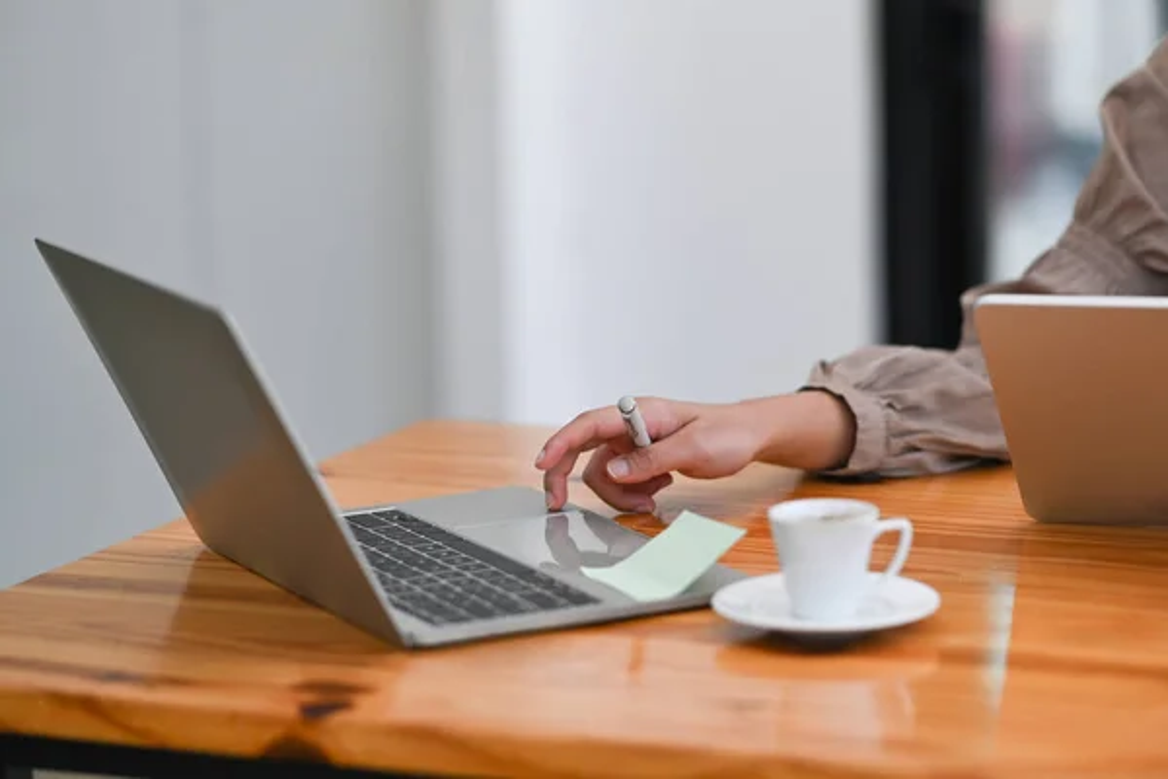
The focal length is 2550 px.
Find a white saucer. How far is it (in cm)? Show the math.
Pixel: (867, 620)
Edge pixels: (711, 606), (939, 606)
Apparent size = 939 − 711 = 228 px
Physical size ≈ 11.5 cm
Depth = focal length × physical size ÷ apparent size = 2550 × 11.5 ÷ 228 = 128.6 cm
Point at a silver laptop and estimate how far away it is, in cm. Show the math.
Pixel: (300, 517)
Edge pixels: (37, 242), (703, 604)
Apparent size = √((703 − 37)² + (604 − 242)²) = 758 px
Physical size ≈ 40.1 cm
Depth = focal length × physical size ÷ apparent size = 2550 × 40.1 ÷ 758 = 134.9 cm
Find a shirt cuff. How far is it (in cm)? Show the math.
Pixel: (863, 427)
Edge pixels: (834, 376), (875, 472)
Apparent size = √((875 − 834)² + (472 − 376)²) = 104 px
Physical size ≈ 7.0 cm
Depth = focal length × physical size ÷ apparent size = 2550 × 7.0 ÷ 104 = 171.6 cm
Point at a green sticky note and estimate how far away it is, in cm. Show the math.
Pixel: (670, 557)
Edge pixels: (608, 585), (740, 528)
Apparent size = √((740 − 608)² + (585 − 528)²) = 144 px
Physical size ≈ 7.7 cm
Depth = focal length × physical size ÷ apparent size = 2550 × 7.7 ÷ 144 = 136.4 cm
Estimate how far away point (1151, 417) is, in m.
1.483
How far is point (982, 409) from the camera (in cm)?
177.6
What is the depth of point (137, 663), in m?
1.258
